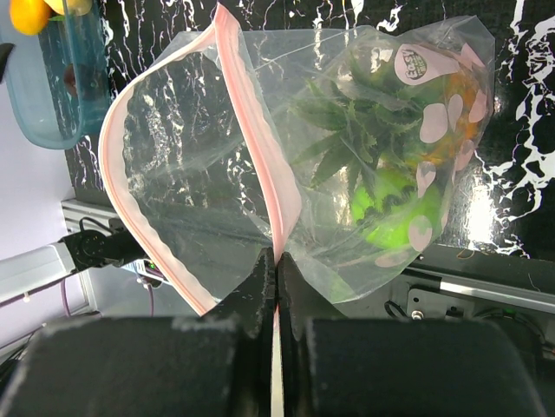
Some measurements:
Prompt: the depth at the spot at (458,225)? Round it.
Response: Around 36 centimeters

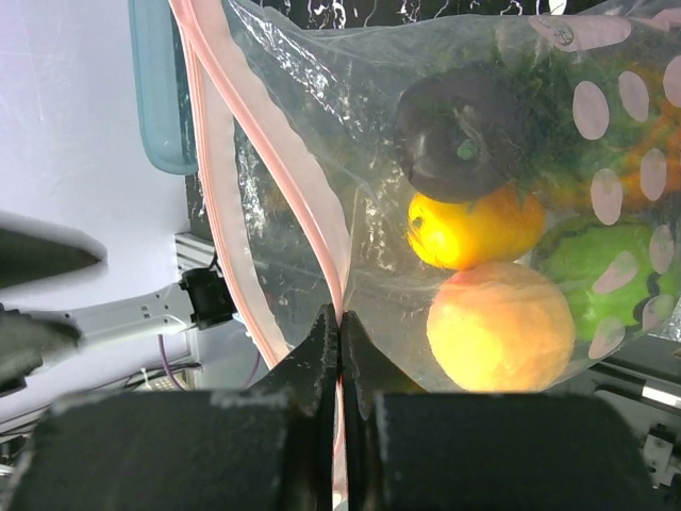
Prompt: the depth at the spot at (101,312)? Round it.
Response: Around 50 centimeters

